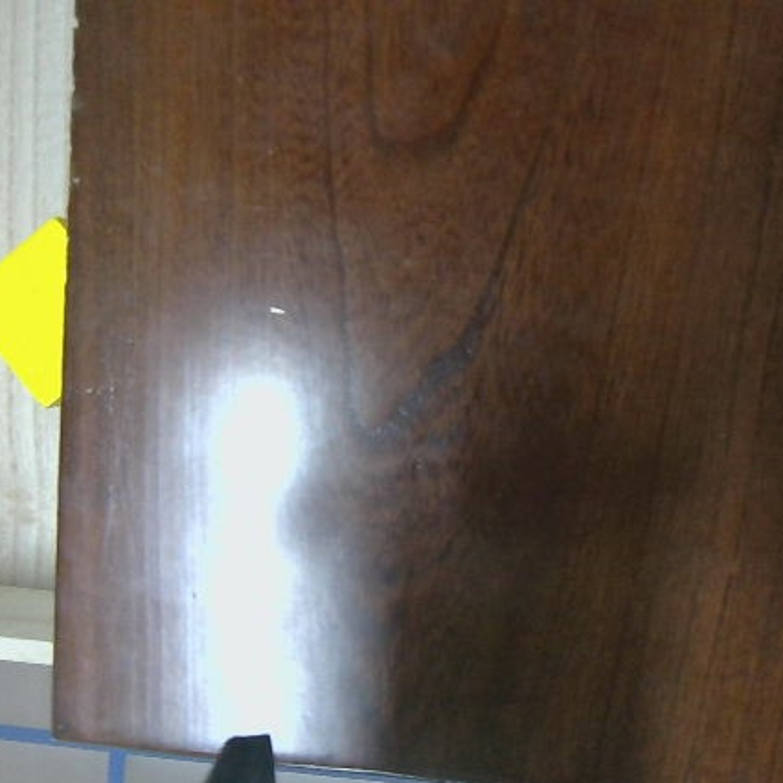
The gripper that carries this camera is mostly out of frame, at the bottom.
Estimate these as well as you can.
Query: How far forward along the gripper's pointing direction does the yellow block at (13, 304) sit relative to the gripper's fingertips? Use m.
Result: 0.155
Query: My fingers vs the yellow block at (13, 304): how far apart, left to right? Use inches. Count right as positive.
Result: -6.8
